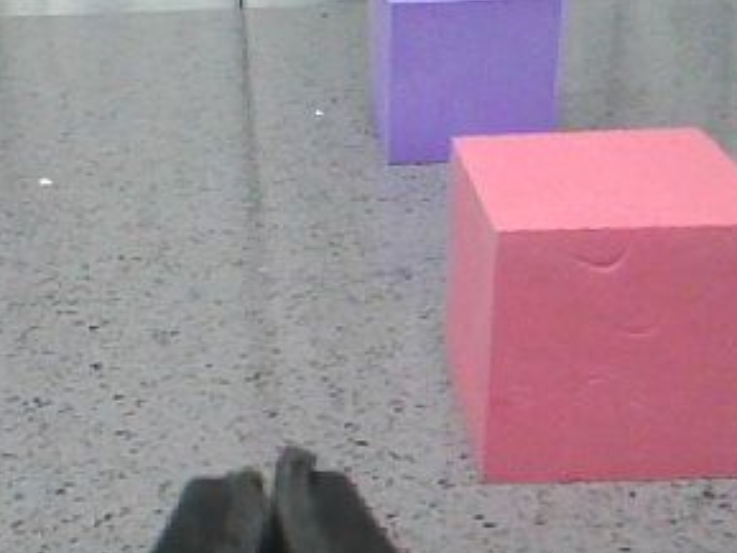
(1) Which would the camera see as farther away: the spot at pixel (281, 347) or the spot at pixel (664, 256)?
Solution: The spot at pixel (281, 347)
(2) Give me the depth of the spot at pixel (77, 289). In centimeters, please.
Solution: Approximately 36.4 centimetres
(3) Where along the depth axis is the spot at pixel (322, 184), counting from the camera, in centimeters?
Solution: Approximately 44.1 centimetres
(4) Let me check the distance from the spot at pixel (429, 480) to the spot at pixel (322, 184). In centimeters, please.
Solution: Approximately 18.5 centimetres
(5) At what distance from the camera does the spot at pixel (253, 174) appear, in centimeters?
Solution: Approximately 45.3 centimetres
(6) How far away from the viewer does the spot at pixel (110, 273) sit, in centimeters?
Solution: Approximately 37.3 centimetres
